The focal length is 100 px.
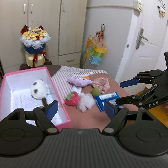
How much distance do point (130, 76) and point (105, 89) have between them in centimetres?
73.3

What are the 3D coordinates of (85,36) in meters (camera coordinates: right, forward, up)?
(0.018, 1.207, 0.645)

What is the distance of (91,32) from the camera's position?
3.494 ft

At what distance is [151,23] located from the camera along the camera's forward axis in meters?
0.69

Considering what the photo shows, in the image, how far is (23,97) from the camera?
0.38 m

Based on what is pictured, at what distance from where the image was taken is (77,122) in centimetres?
34.9

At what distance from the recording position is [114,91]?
522 mm

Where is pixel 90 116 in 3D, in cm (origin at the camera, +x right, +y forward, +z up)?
(2.9, 37.8, -13.2)

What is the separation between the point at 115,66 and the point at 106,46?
0.754 ft

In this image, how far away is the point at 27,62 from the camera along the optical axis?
800 mm

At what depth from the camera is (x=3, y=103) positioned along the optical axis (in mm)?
250

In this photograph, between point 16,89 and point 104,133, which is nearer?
point 104,133

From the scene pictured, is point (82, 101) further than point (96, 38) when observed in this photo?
No

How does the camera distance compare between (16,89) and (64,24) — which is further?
(64,24)

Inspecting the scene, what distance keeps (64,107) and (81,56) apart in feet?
4.05

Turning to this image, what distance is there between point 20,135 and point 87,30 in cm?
130.5

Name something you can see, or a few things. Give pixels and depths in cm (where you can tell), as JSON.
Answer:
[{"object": "colourful bag", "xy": [95, 53], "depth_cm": 91.3}, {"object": "white panda plush", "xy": [38, 89], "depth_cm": 36.4}, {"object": "pink box", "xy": [49, 87]}, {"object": "blue packet", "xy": [107, 97], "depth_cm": 44.7}, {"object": "white fluffy toy", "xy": [86, 101], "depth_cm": 37.7}, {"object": "purple bird plush", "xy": [79, 81], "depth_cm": 44.9}]

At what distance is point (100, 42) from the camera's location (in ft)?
3.06
